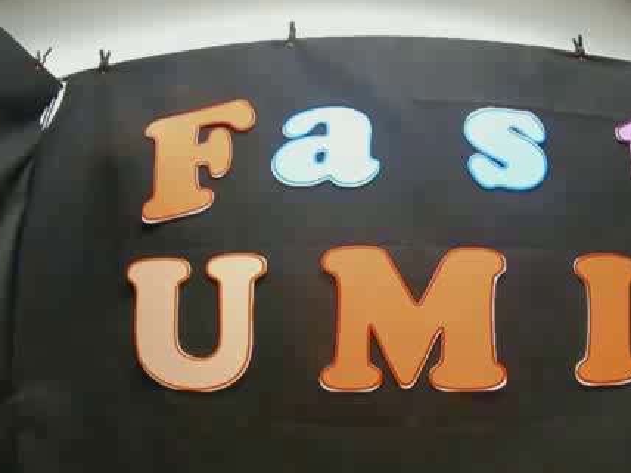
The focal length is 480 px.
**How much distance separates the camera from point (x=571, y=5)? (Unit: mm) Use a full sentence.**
Seen from the camera, point (x=571, y=5) lies at a depth of 1413 millimeters.

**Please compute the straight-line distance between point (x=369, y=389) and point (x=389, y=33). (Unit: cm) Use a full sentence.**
Going straight from point (x=369, y=389) to point (x=389, y=33) covers 111.7 centimeters.

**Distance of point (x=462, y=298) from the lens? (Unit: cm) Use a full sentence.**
Along the camera's viewing axis, point (x=462, y=298) is 84.4 centimeters out.

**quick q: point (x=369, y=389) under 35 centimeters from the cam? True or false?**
false

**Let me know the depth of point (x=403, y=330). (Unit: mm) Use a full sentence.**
Measured from the camera, point (x=403, y=330) is 824 millimeters away.

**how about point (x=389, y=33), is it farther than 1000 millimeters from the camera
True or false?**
true

